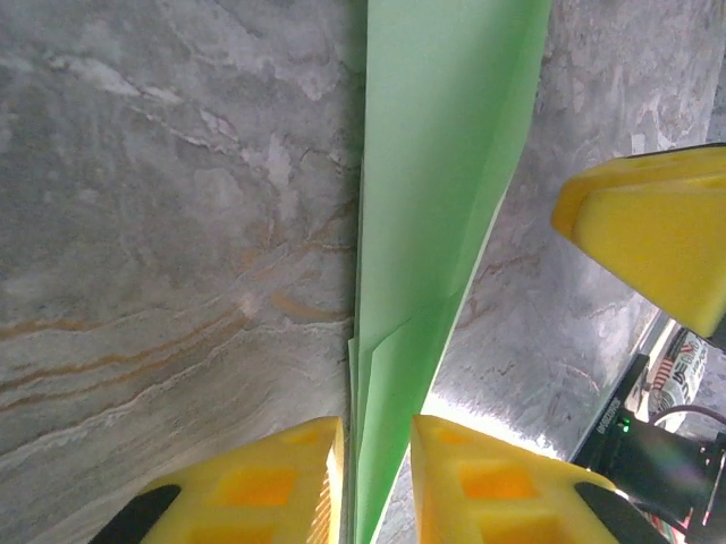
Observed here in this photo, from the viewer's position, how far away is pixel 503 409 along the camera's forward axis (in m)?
0.20

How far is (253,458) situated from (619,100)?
24.0cm

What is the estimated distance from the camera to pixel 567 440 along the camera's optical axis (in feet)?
1.00

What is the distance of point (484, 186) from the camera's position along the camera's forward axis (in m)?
0.14

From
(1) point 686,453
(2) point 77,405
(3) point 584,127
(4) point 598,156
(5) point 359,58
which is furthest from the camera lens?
(1) point 686,453

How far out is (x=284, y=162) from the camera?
0.290 feet

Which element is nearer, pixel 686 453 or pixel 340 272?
pixel 340 272

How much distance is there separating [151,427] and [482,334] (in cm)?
12.2

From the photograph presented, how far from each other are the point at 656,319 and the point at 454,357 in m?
0.40

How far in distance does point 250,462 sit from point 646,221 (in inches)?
4.05

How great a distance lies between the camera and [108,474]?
0.08 m

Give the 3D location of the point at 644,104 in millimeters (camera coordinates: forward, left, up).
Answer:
(256, -161, 98)

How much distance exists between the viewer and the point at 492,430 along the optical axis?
201 millimetres

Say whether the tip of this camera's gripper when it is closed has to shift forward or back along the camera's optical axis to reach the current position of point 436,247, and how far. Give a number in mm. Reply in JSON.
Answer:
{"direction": "forward", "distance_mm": 38}

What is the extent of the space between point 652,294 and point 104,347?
11.9cm

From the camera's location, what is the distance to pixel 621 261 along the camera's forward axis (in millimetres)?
112

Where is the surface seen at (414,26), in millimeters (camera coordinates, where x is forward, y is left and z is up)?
(104, -11, 58)

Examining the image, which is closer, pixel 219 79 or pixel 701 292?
pixel 219 79

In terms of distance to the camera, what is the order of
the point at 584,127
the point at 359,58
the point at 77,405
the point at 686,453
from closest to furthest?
the point at 77,405 → the point at 359,58 → the point at 584,127 → the point at 686,453

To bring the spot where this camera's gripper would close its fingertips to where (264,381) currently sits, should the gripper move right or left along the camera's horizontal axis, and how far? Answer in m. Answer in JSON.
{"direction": "left", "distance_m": 0.024}

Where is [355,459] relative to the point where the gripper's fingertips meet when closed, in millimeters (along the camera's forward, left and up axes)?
(34, 5, -19)

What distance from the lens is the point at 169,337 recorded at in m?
0.08

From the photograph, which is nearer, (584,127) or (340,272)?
(340,272)

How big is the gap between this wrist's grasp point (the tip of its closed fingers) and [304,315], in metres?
0.03

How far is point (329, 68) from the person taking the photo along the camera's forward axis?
0.298 ft

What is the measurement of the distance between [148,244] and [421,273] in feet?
0.25

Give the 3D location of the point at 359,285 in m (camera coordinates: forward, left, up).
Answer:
(0.112, 0.002, -0.003)
